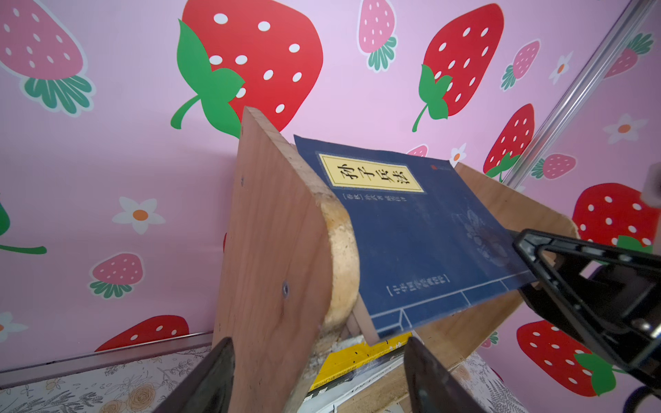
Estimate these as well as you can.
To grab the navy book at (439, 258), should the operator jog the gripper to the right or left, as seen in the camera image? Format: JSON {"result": "right"}
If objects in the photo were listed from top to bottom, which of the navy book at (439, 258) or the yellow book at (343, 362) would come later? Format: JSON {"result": "the yellow book"}
